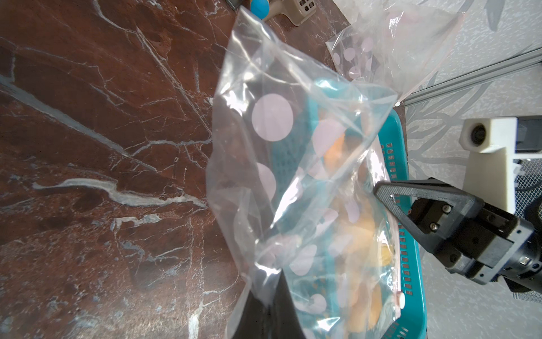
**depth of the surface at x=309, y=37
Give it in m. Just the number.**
0.375

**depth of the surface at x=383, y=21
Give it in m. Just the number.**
0.482

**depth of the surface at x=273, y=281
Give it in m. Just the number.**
0.079

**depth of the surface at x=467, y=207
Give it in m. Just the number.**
0.182

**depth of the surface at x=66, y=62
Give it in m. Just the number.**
0.153

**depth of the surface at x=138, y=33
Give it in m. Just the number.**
0.188

